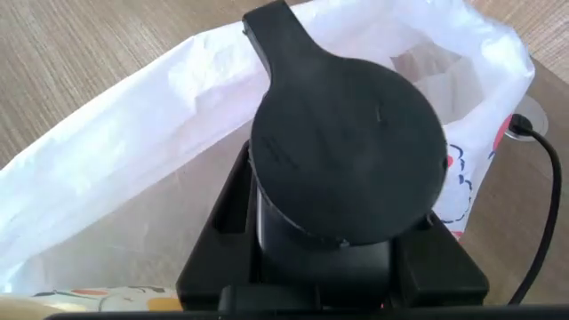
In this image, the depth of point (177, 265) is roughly 20.7 centimeters.
